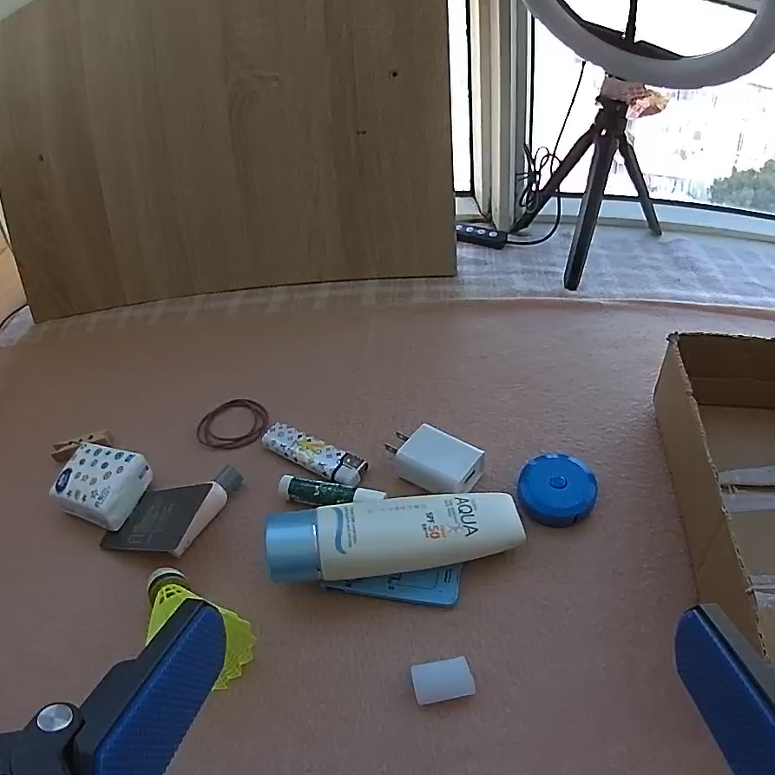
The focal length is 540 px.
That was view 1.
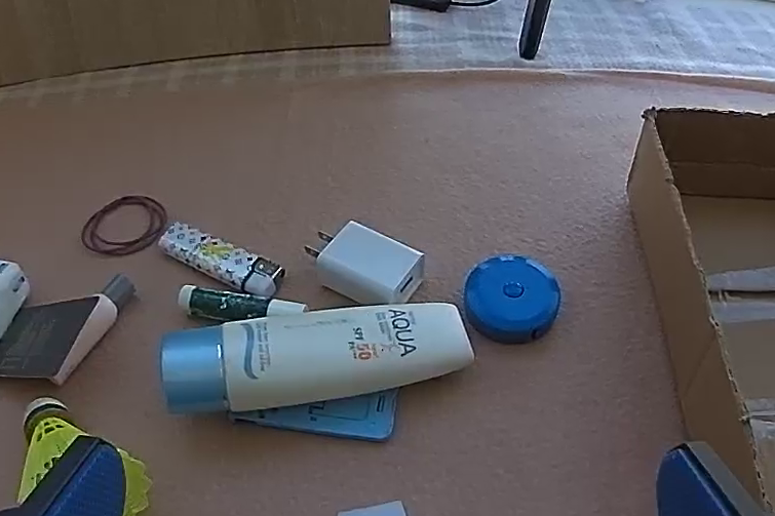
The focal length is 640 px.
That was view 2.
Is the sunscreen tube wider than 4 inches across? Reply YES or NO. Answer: NO
